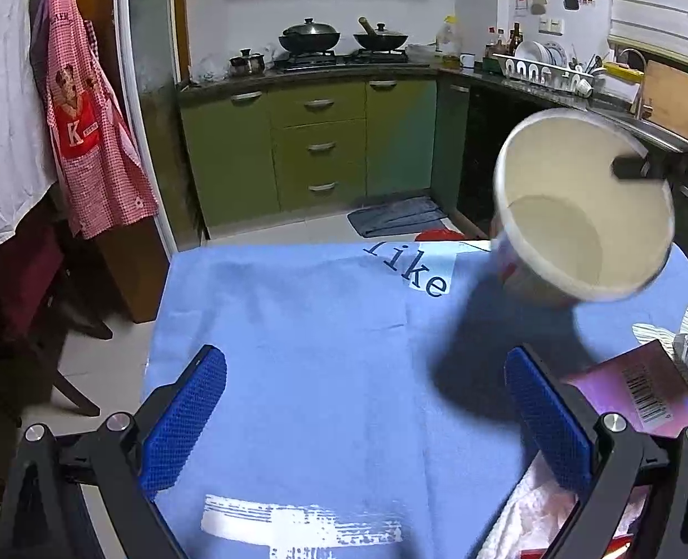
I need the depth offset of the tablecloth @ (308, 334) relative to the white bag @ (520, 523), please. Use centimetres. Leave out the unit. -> 14.8
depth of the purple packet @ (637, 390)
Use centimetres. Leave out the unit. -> 12.3
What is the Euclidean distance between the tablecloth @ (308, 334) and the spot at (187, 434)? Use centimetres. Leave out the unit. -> 19.2
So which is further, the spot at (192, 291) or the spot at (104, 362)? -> spot at (104, 362)
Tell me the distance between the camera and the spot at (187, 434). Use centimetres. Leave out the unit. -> 8.2
